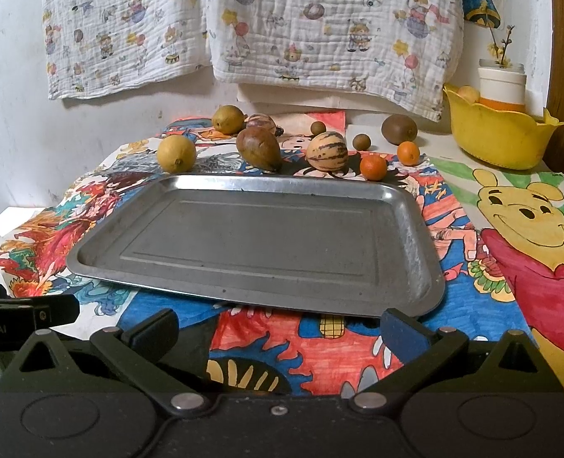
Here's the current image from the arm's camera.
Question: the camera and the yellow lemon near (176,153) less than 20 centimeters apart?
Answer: no

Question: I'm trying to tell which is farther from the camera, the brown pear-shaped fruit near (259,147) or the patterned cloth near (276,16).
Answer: the patterned cloth

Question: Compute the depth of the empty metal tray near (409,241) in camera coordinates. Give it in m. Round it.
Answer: 0.25 meters

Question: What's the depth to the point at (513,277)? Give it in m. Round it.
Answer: 0.21 meters

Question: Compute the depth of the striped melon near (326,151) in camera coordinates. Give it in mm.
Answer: 365 millimeters

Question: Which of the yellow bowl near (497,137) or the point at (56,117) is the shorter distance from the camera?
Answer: the yellow bowl near (497,137)

